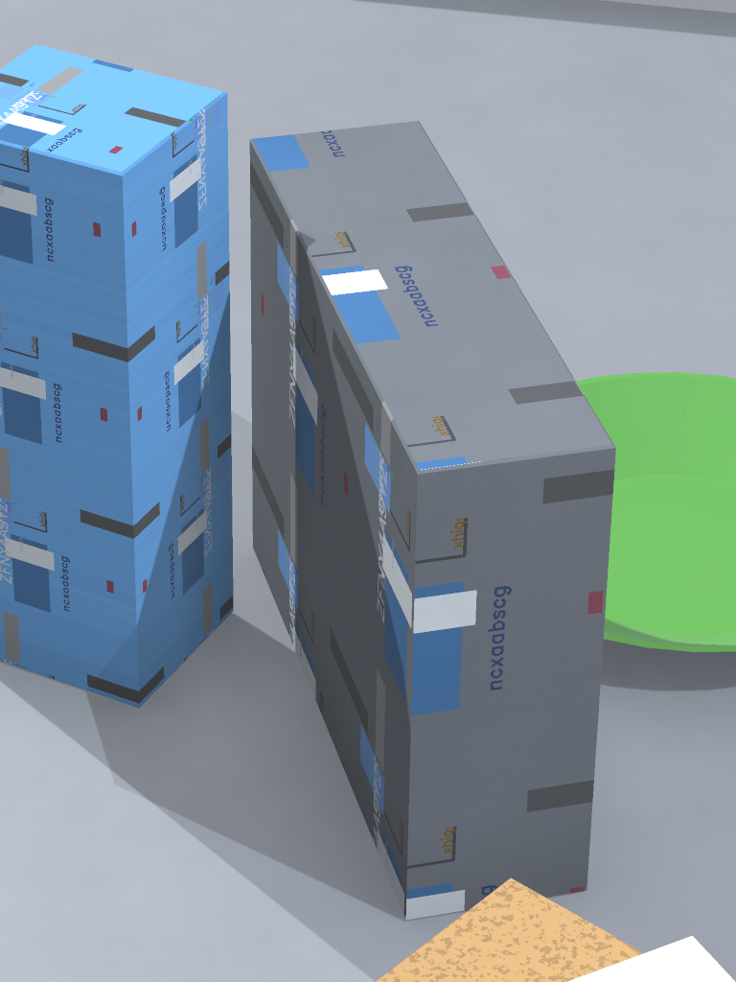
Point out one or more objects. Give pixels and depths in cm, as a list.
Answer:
- box (112, 372): 101.7 cm

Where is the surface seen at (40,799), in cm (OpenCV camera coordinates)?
(-10.6, 10.0, 104.6)

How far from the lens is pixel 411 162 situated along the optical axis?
106.3cm

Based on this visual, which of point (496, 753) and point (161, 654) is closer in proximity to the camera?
point (496, 753)

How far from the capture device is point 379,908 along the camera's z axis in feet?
3.292

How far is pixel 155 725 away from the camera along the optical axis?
108.0 cm

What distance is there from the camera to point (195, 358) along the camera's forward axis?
1.053m

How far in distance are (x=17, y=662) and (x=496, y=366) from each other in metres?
0.237

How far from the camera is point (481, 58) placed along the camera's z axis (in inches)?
59.35

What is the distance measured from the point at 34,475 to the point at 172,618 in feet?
0.240

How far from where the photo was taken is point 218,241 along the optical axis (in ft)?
3.428

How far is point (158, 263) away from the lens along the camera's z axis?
1.012 metres

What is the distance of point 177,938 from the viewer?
99.1 centimetres

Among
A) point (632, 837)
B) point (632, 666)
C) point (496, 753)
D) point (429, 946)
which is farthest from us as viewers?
point (632, 666)

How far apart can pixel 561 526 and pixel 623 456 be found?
0.923ft

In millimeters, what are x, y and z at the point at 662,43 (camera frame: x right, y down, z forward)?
(139, -211, 1524)

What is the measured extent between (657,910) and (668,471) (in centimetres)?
24.5

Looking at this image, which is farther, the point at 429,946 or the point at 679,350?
the point at 679,350
